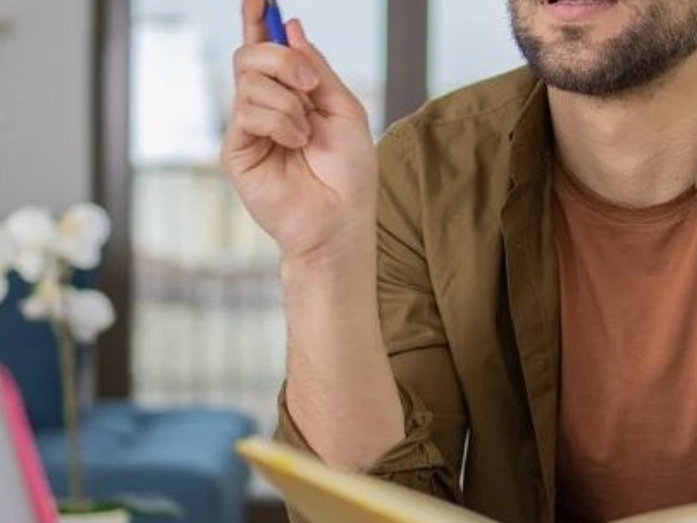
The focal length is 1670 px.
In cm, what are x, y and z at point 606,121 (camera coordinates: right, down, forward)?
(22, -12, 142)

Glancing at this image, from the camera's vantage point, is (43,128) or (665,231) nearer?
(665,231)

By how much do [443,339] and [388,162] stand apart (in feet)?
0.56

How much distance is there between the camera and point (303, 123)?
3.56 ft

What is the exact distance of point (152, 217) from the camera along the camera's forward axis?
4.91 m

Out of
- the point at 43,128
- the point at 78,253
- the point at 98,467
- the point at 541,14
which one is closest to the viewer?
the point at 541,14

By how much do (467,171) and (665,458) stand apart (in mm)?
297

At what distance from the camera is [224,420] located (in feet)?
12.8

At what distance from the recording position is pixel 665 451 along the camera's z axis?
1.38 m

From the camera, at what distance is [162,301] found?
493cm

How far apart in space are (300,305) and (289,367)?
0.05 metres

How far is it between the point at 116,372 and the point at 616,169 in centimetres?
363

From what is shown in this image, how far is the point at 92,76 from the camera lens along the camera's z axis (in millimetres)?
4823

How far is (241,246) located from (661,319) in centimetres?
356

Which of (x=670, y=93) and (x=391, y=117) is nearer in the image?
(x=670, y=93)

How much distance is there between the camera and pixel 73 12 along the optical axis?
15.5ft

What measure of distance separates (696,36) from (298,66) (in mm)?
496

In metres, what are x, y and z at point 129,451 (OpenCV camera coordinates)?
(-0.45, 0.39, 3.46)

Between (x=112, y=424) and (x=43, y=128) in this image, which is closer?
(x=112, y=424)

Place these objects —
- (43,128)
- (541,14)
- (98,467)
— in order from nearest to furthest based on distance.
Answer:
(541,14), (98,467), (43,128)

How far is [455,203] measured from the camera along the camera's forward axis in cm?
142

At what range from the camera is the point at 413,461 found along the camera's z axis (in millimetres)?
1191

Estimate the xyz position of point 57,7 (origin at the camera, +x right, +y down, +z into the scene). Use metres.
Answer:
(-0.82, -0.72, 4.74)
